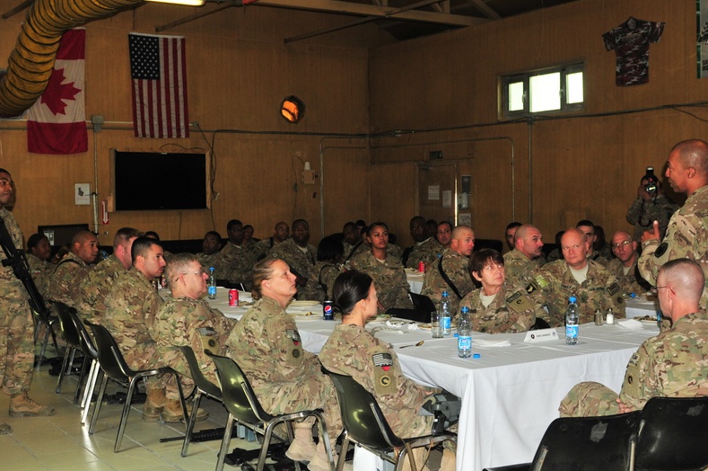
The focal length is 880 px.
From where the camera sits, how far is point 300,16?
54.7ft

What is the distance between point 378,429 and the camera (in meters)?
4.08

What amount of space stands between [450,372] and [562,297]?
8.16ft

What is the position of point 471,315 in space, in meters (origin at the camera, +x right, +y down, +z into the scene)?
(0.76, 0.52, 5.67)

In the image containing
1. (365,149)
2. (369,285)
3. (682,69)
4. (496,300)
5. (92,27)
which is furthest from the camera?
(365,149)

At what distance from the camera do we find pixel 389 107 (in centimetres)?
1690

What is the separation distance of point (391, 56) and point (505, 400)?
43.4ft

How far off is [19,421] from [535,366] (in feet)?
14.5

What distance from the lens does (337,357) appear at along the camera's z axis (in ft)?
14.1

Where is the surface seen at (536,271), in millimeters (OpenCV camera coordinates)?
(1381, 276, 6689)

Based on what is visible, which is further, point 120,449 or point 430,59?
point 430,59

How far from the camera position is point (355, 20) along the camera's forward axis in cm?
1662

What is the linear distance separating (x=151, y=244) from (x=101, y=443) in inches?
59.0

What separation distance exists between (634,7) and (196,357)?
9.24 metres

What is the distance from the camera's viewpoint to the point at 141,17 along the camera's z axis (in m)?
15.0

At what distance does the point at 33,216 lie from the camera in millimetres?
14120

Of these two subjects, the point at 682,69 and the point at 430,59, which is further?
the point at 430,59

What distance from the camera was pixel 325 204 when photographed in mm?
17038

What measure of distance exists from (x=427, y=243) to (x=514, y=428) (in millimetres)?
8021

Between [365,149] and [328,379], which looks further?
[365,149]

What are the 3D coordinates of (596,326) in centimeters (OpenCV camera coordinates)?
(154, 58, 559)

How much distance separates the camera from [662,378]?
3.70 meters

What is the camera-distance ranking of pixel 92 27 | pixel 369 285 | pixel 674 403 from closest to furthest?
pixel 674 403, pixel 369 285, pixel 92 27
